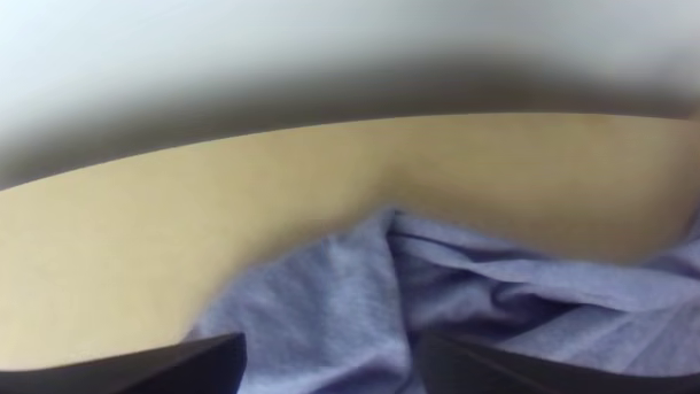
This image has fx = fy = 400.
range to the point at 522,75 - 0.413 m
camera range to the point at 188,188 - 0.196 m
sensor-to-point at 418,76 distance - 0.379 m
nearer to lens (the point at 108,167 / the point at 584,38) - the point at 108,167
